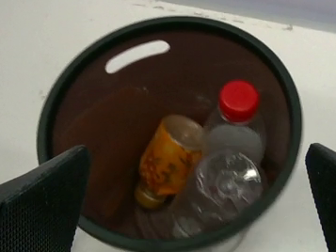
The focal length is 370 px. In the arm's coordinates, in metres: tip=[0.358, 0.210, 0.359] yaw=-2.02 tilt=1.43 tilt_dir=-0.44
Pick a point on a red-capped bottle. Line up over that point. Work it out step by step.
Red-capped bottle: at (237, 117)
Where the gripper would land: (215, 228)
Offset right in the picture ≈ 0.020 m
Offset up in the picture ≈ 0.080 m
Picture right, in the arm's axes = (cos(yaw), sin(yaw)) = (cos(-2.02), sin(-2.02)) = (-0.434, -0.901)
Picture up, in the arm's axes = (-sin(yaw), cos(yaw)) = (0.901, -0.434)
Move = offset right × picture right + offset up × picture up = 0.020 × (-0.434, -0.901) + 0.080 × (0.901, -0.434) = (0.063, -0.053) m
New position = tip + move = (0.358, 0.210) + (0.063, -0.053) = (0.421, 0.157) m
Length of the move = √(0.063² + (-0.053)²) = 0.082 m
Lined up before moving (within 0.02 m)? 0.082 ≥ 0.02, so no
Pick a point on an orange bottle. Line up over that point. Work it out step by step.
Orange bottle: at (167, 161)
Where the gripper would land: (215, 228)
Offset right in the picture ≈ -0.055 m
Offset up in the picture ≈ 0.091 m
Picture right, in the arm's axes = (cos(yaw), sin(yaw)) = (cos(-2.02), sin(-2.02)) = (-0.434, -0.901)
Picture up, in the arm's axes = (-sin(yaw), cos(yaw)) = (0.901, -0.434)
Move = offset right × picture right + offset up × picture up = -0.055 × (-0.434, -0.901) + 0.091 × (0.901, -0.434) = (0.106, 0.010) m
New position = tip + move = (0.358, 0.210) + (0.106, 0.010) = (0.464, 0.220) m
Length of the move = √(0.106² + 0.010²) = 0.106 m
Lined up before moving (within 0.02 m)? 0.106 ≥ 0.02, so no
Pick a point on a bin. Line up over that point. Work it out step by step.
Bin: at (175, 22)
Where the gripper would land: (215, 228)
Offset right in the picture ≈ -0.029 m
Offset up in the picture ≈ 0.161 m
Picture right, in the arm's axes = (cos(yaw), sin(yaw)) = (cos(-2.02), sin(-2.02)) = (-0.434, -0.901)
Picture up, in the arm's axes = (-sin(yaw), cos(yaw)) = (0.901, -0.434)
Move = offset right × picture right + offset up × picture up = -0.029 × (-0.434, -0.901) + 0.161 × (0.901, -0.434) = (0.158, -0.044) m
New position = tip + move = (0.358, 0.210) + (0.158, -0.044) = (0.516, 0.166) m
Length of the move = √(0.158² + (-0.044)²) = 0.164 m
Lined up before moving (within 0.02 m)? 0.164 ≥ 0.02, so no
